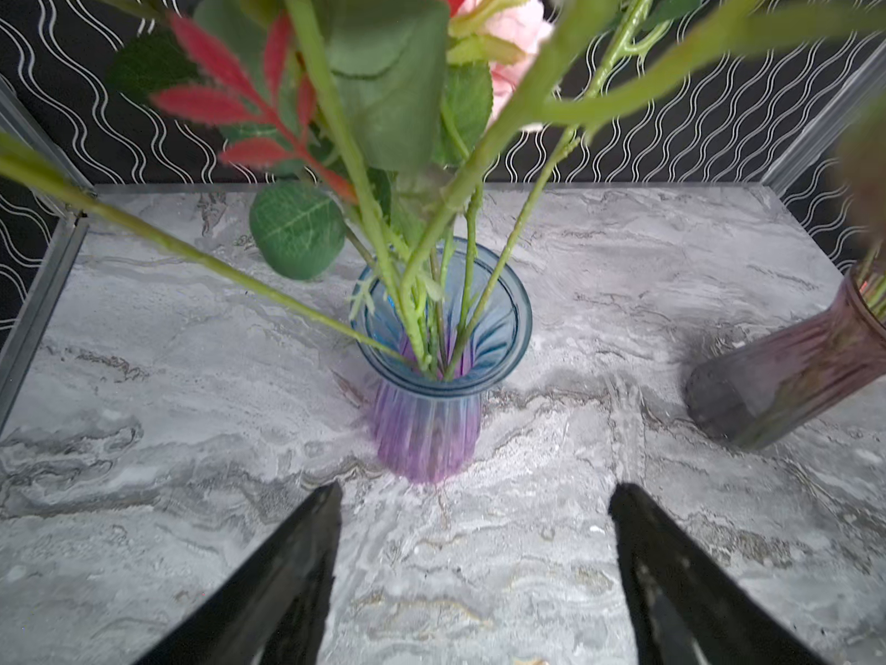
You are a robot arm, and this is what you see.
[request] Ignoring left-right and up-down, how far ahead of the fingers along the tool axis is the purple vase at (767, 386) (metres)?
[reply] 0.228
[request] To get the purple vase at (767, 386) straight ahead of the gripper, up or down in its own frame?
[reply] down
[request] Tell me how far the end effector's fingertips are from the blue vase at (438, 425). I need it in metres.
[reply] 0.200
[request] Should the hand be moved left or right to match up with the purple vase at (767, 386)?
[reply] right
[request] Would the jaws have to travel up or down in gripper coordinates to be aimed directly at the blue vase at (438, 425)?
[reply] down
